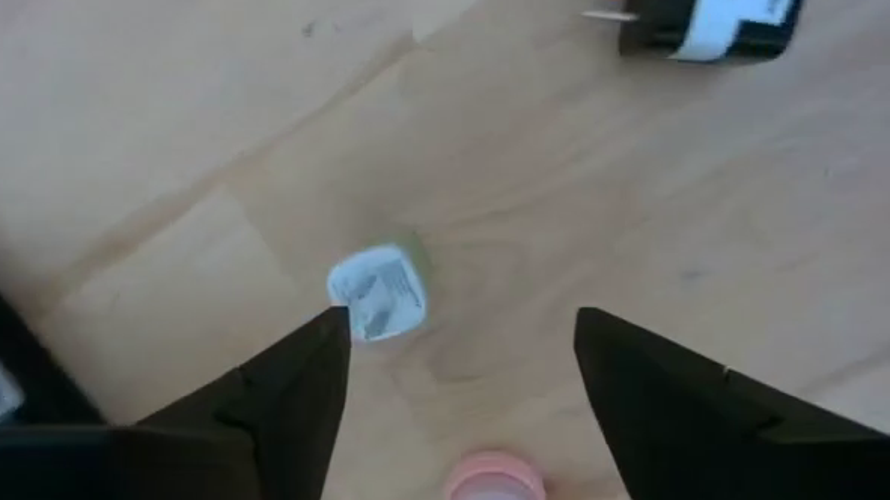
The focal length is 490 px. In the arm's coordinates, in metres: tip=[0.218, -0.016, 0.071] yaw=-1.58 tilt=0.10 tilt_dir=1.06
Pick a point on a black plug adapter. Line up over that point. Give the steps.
Black plug adapter: at (711, 12)
Going straight down, the gripper lands at: (462, 225)
Gap right in the picture ≈ 0.065 m
Gap up in the picture ≈ 0.071 m
Picture right, in the arm's axes = (cos(yaw), sin(yaw)) = (cos(-1.58), sin(-1.58)) = (-0.009, -1.000)
Picture up, in the arm's axes = (-sin(yaw), cos(yaw)) = (1.000, -0.009)
Move = gap right × picture right + gap up × picture up = 0.065 × (-0.009, -1.000) + 0.071 × (1.000, -0.009) = (0.070, -0.066) m
Goal = tip + move = (0.218, -0.016) + (0.070, -0.066) = (0.288, -0.082) m
Distance to move = √(0.070² + (-0.066)²) = 0.096 m
Lined up before moving (within 0.02 m)? 0.096 ≥ 0.02, so no
